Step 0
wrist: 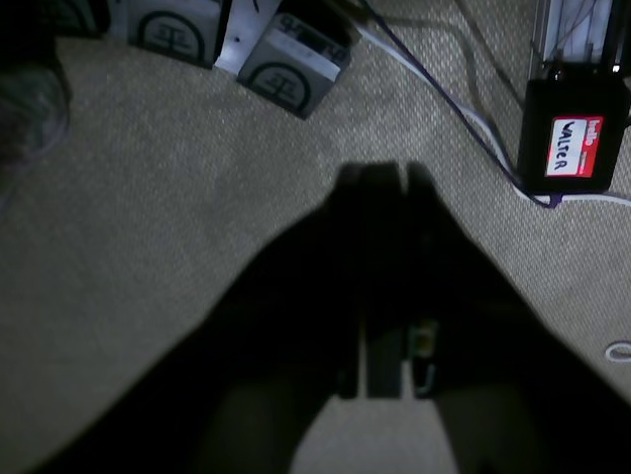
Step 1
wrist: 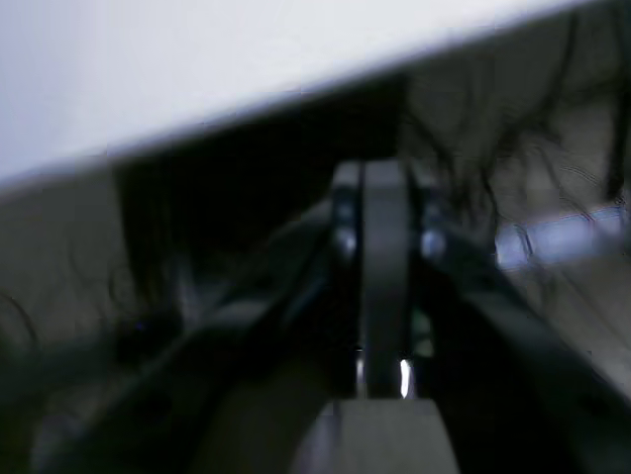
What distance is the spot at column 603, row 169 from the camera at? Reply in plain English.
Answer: Looks like 76.0 cm.
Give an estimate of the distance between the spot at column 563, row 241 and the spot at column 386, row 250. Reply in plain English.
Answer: Best guess: 77.9 cm.
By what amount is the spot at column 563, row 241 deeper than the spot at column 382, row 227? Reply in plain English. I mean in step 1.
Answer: Close to 69.0 cm.
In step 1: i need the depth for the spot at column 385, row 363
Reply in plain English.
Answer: Roughly 9.8 cm.
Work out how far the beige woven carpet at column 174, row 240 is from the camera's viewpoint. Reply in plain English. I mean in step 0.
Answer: About 87.0 cm.
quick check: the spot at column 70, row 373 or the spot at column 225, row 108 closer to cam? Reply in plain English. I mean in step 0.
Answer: It's the spot at column 225, row 108.
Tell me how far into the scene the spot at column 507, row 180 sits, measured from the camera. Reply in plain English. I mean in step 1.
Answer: It's about 81.2 cm away.
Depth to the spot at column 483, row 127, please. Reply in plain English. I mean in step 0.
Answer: Roughly 65.3 cm.
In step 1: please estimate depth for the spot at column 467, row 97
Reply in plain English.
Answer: Roughly 82.1 cm from the viewpoint.
